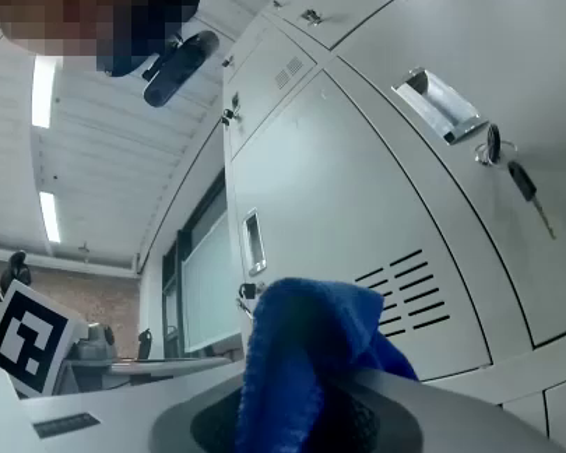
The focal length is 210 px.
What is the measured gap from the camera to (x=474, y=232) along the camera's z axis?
4.98 inches

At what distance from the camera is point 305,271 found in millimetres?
241

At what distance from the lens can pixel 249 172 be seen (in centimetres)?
39.3

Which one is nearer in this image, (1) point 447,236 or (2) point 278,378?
(2) point 278,378

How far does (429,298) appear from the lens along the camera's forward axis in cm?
13.9

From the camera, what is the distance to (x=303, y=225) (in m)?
0.259

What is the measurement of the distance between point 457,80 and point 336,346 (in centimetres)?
26.4

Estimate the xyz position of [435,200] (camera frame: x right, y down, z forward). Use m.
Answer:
(0.128, -0.025, 0.155)

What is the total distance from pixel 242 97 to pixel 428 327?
0.633 meters

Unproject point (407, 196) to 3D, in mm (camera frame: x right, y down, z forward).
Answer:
(112, -29, 175)

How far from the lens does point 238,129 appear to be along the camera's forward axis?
492 millimetres

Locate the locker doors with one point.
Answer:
[516,160]

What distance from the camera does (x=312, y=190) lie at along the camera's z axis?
265mm

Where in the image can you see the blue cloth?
(303, 327)

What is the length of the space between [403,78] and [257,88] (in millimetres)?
377

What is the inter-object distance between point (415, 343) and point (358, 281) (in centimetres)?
7.5

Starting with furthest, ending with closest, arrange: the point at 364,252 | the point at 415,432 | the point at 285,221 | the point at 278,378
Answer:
1. the point at 285,221
2. the point at 364,252
3. the point at 278,378
4. the point at 415,432

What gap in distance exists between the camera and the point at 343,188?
0.756ft

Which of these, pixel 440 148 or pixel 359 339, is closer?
pixel 359 339
